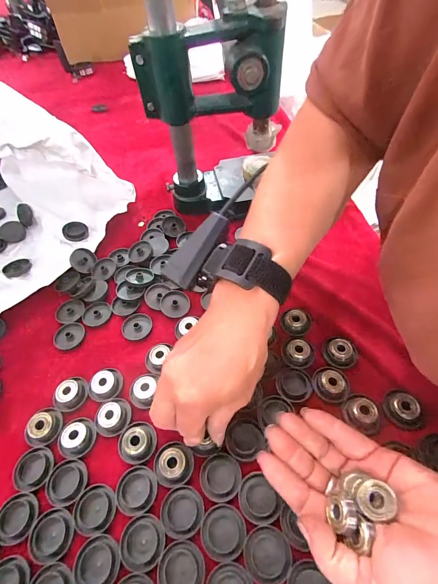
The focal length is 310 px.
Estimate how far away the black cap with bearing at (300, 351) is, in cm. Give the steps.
Opposite edges: (281, 354), (314, 354)
Actual size ≈ 3.2 cm
Size in the image = 314 - 281 = 33 px
Distance from the camera = focal length · actual size / size in the image = 310 · 3.2 / 33 = 30.1 cm
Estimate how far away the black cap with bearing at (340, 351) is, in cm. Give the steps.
Opposite edges: (322, 353), (357, 353)
Actual size ≈ 3.4 cm
Size in the image = 357 - 322 = 35 px
Distance from the camera = focal length · actual size / size in the image = 310 · 3.4 / 35 = 30.1 cm
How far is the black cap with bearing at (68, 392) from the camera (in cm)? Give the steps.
Opposite edges: (71, 378), (71, 412)
Actual size ≈ 3.3 cm
Size in the image = 412 - 378 = 34 px
Distance from the camera = focal length · actual size / size in the image = 310 · 3.3 / 34 = 30.1 cm
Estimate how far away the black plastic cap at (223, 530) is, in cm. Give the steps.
Opposite edges: (223, 504), (223, 562)
Actual size ≈ 4.3 cm
Size in the image = 562 - 504 = 58 px
Distance from the camera = focal length · actual size / size in the image = 310 · 4.3 / 58 = 23.0 cm
